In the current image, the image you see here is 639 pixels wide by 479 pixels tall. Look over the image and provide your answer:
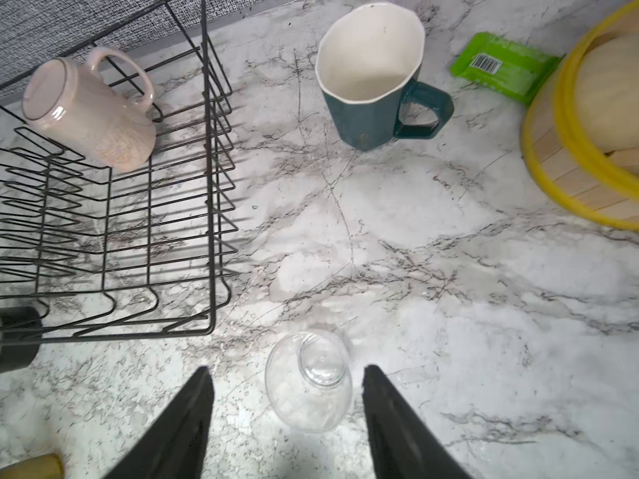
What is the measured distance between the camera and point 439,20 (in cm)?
33.0

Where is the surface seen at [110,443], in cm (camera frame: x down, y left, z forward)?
(25.5, 28.0, 33.2)

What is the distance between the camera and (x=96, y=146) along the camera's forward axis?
29.0 cm

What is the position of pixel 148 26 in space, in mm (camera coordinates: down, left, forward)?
(-327, 282, 399)

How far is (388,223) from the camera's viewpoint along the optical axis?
12.01 inches

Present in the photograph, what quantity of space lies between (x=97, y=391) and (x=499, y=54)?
0.63m

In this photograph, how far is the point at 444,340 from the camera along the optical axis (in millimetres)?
279

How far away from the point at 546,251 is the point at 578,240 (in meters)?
0.03

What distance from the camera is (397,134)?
282 mm

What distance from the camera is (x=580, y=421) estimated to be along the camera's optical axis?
0.25 m

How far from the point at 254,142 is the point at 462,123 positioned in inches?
9.71

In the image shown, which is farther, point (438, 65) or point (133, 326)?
point (133, 326)

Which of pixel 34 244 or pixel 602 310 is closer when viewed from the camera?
pixel 602 310

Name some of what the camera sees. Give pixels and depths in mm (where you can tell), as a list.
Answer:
- dish rack [209, 165]
- small clear glass [307, 386]
- green packet [503, 66]: 293 mm

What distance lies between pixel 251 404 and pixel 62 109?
0.36 m

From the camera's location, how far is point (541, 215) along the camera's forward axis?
0.917ft

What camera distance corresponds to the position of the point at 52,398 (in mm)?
362
